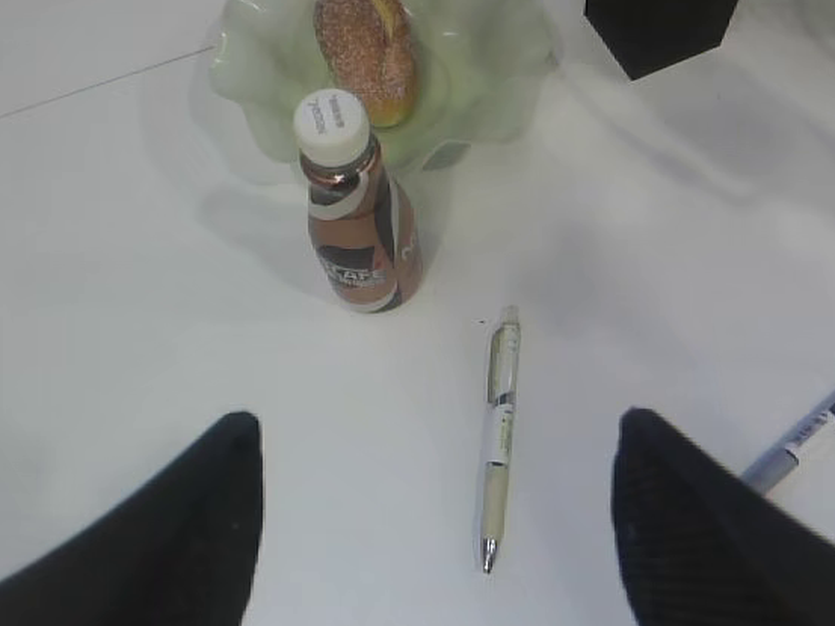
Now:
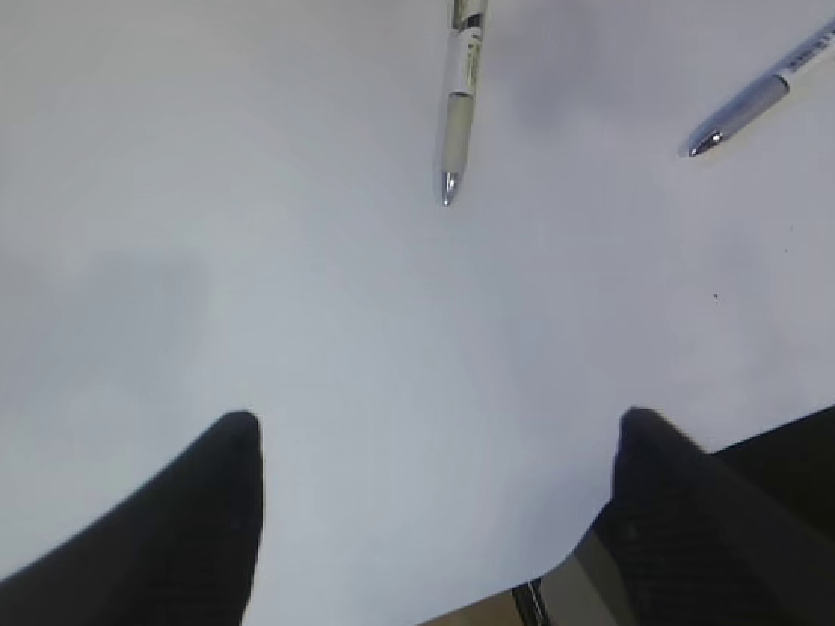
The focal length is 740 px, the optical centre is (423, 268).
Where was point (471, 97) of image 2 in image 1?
[506, 467]
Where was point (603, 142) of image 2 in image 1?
hidden
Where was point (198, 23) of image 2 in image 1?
[268, 401]
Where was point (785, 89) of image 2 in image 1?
[795, 462]
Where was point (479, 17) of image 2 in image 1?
[510, 395]
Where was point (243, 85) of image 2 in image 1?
[303, 455]
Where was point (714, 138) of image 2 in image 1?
hidden
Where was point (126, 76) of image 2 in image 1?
hidden
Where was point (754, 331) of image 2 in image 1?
out of view
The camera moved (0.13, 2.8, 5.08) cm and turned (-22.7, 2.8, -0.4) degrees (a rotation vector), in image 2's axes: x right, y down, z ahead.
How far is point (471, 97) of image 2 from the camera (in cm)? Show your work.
Match in image 1: (506, 467)
Lens distortion: small
Without the rotation = (506, 467) rotated by (22.7, -2.8, 0.4) degrees = (467, 169)
Shift in y = 169 - 97 = 72 px
Pixels from centre = 169 - 268 = -99 px
Depth = (focal length * move down - pixels from centre * move ahead) / shift = (740 * 2.8 - (-99) * 5.08) / 72 = (2072 - (-502.92)) / 72 = 2574.92 / 72 = 35.8 cm
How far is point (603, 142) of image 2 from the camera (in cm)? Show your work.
Match in image 1: hidden, so can't triangulate
Depth by eye ≈ 36.7 cm
